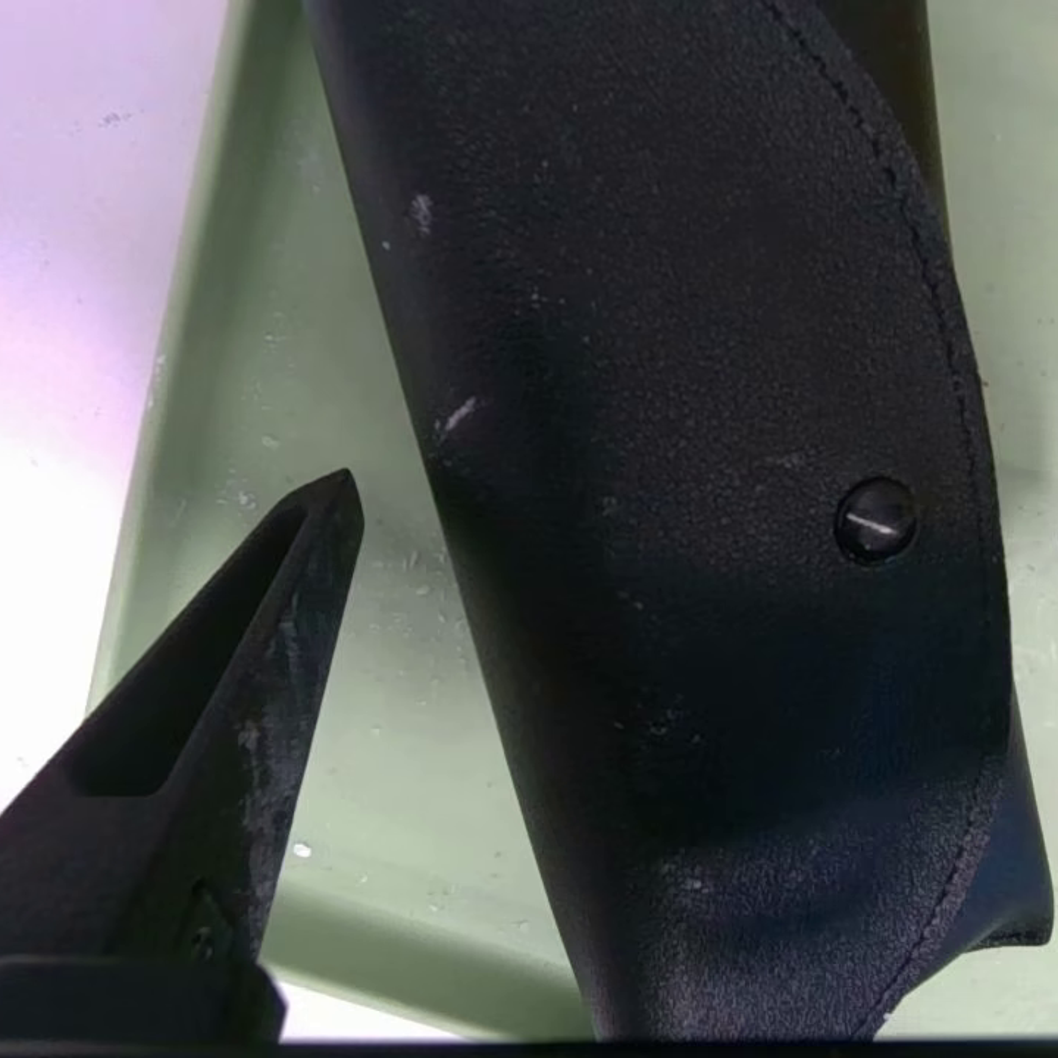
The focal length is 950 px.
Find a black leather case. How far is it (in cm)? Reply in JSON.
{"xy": [697, 485], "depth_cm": 10.3}
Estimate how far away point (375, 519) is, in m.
0.144
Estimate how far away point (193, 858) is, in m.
0.075
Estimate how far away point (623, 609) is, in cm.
10.5
